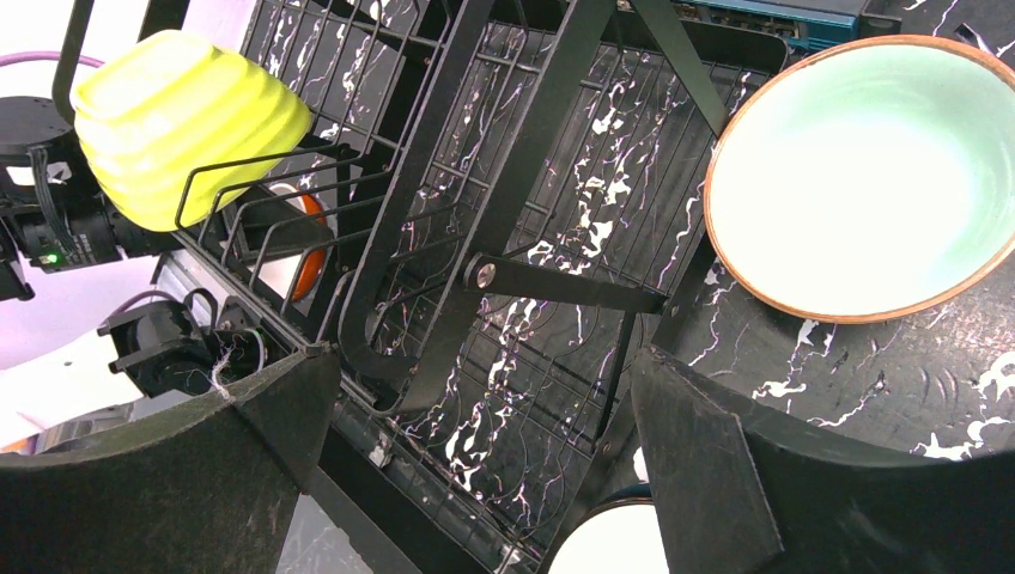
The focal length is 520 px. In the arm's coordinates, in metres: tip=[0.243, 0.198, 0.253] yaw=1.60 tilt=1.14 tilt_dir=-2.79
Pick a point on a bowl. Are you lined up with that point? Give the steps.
Bowl: pixel (861, 176)
Spot straight below the gripper: (693, 365)
Gap right in the image ≈ 0.100 m
Gap up in the image ≈ 0.076 m
Image right, in the arm's axes = (cos(yaw), sin(yaw)) = (cos(1.60), sin(1.60)) = (-0.029, 1.000)
Image up, in the arm's axes = (-sin(yaw), cos(yaw)) = (-1.000, -0.029)
Move = gap right · image right + gap up · image up = 0.100 · (-0.029, 1.000) + 0.076 · (-1.000, -0.029) = (-0.079, 0.098) m
Target = tip + move = (0.243, 0.198) + (-0.079, 0.098) = (0.164, 0.296) m
Distance to move = √((-0.079)² + 0.098²) = 0.126 m
Lined up (within 0.02 m)? 0.126 ≥ 0.02, so no
